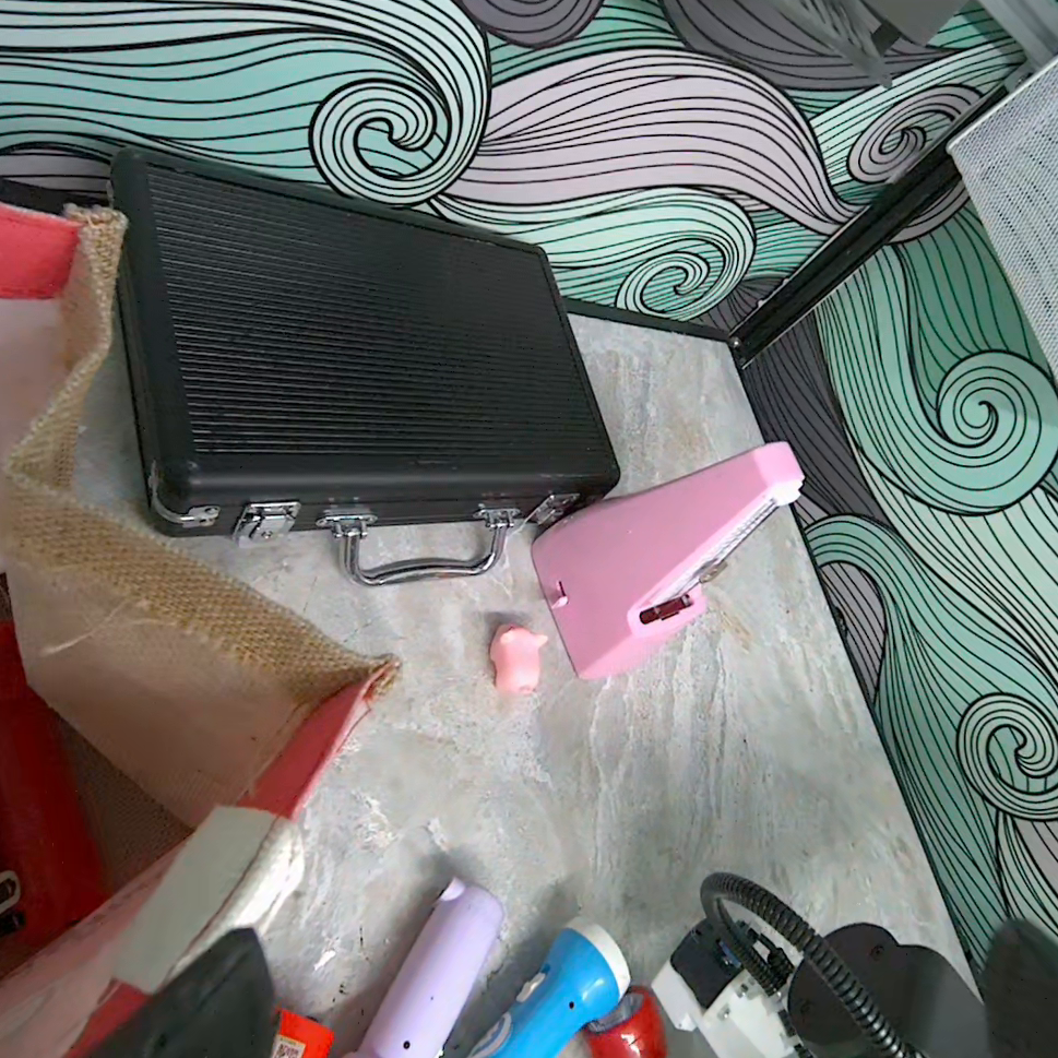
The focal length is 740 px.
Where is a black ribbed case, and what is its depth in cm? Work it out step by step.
Position in the image: (352, 349)
Opposite edges: (358, 200), (375, 523)
Apparent size = √((375 − 358)² + (523 − 200)²) = 323 px
Physical size ≈ 21.1 cm
Distance = focal length × physical size ÷ apparent size = 740 × 21.1 ÷ 323 = 48.3 cm
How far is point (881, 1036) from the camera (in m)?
0.283
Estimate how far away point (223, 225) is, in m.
0.435
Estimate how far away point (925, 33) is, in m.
0.372
